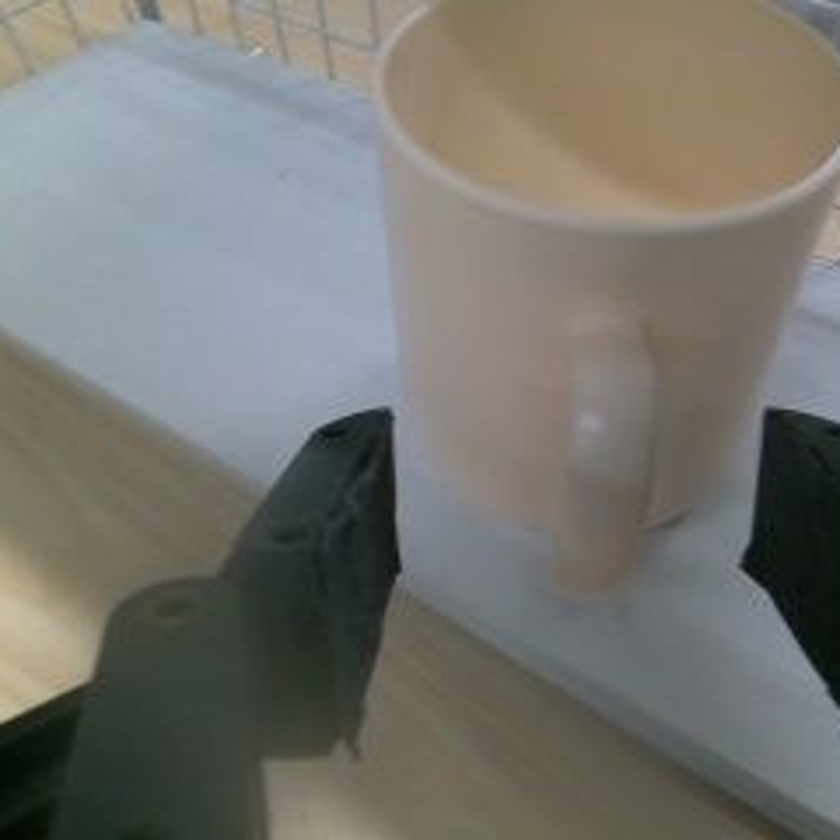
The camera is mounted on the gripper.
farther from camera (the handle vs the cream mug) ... the cream mug
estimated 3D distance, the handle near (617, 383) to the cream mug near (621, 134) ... 8.5 centimetres
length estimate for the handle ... 4.5 centimetres
